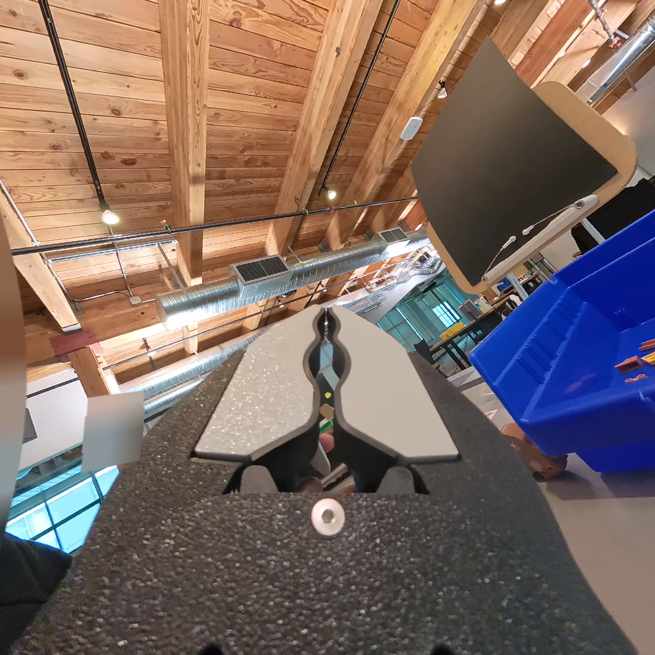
Farther one, the spot at (572, 101) or the silver duct located at (283, 280)?
silver duct located at (283, 280)
the depth at the spot at (180, 393), in m?
4.98
does the spot at (649, 369) sit closer to the lens than the spot at (66, 347) does
yes
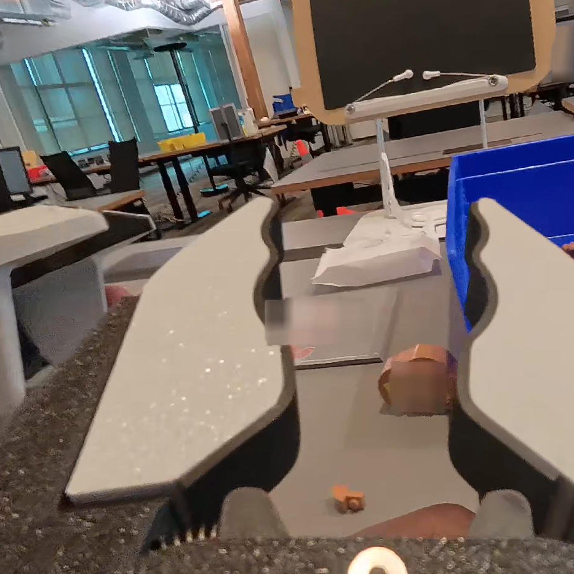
Farther one, the spot at (411, 189) or the spot at (456, 85)?
spot at (411, 189)
the depth at the small brown brick located at (348, 498), in m?
0.25
does the spot at (56, 285) sit closer to the lens than the spot at (550, 193) does
yes
